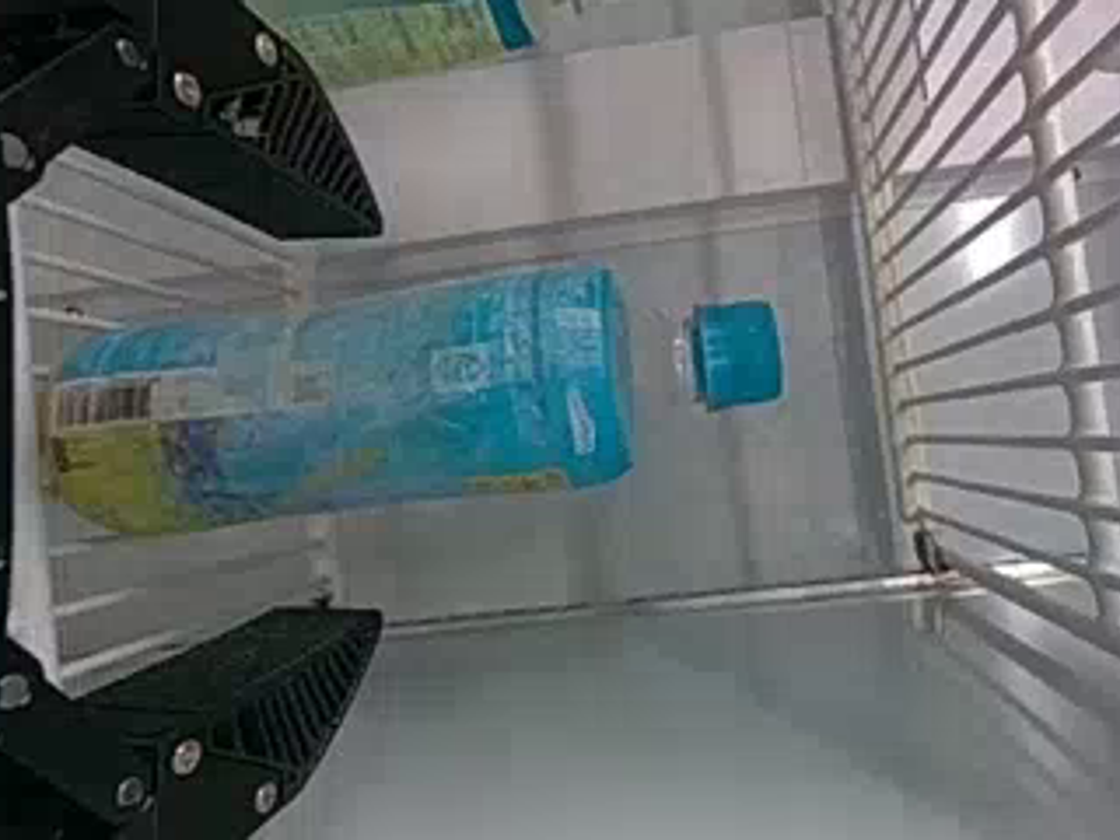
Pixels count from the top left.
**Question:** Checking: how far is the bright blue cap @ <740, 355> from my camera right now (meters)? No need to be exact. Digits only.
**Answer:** 0.20

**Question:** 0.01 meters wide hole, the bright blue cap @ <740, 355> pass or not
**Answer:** Nope.

